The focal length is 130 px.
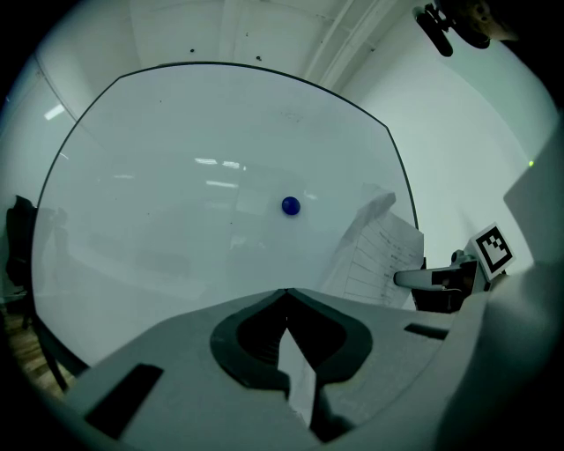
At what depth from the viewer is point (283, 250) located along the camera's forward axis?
0.16 metres

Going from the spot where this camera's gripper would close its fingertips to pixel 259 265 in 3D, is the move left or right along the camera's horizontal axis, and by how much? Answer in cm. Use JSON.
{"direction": "left", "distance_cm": 3.6}

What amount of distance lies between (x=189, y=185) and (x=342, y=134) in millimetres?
320

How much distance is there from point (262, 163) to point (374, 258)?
23.6 centimetres

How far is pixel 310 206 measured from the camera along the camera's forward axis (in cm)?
18.8

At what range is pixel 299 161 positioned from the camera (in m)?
0.20

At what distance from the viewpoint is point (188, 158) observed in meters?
0.15

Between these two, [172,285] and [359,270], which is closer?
[172,285]

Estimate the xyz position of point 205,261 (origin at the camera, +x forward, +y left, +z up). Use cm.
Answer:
(13.8, 8.9, -4.2)

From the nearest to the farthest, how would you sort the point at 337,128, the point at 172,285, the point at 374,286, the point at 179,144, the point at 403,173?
the point at 172,285, the point at 179,144, the point at 374,286, the point at 337,128, the point at 403,173

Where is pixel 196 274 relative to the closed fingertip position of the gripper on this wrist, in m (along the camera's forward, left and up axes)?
(0.022, 0.107, -0.004)

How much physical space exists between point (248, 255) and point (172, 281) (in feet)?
0.32

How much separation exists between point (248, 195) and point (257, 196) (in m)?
0.01

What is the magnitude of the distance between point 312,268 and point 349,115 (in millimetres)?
418

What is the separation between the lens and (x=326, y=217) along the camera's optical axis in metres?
0.19

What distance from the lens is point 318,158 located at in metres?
0.22

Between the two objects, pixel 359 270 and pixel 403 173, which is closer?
pixel 359 270

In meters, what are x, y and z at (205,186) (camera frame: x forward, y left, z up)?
(0.154, 0.099, 0.050)

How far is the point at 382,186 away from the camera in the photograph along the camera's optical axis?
25.8cm

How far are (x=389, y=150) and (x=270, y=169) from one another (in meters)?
0.41

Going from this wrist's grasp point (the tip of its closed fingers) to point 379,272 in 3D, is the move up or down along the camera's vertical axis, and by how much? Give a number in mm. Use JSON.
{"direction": "down", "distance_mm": 30}

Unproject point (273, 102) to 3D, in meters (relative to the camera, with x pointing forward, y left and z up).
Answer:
(0.220, 0.019, 0.256)

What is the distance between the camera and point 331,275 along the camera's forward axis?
0.571 feet

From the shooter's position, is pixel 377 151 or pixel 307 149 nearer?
pixel 307 149

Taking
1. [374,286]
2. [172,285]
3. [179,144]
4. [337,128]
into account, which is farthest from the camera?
[337,128]

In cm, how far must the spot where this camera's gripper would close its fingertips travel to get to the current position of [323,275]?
7.9

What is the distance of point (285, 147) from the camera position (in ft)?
0.66
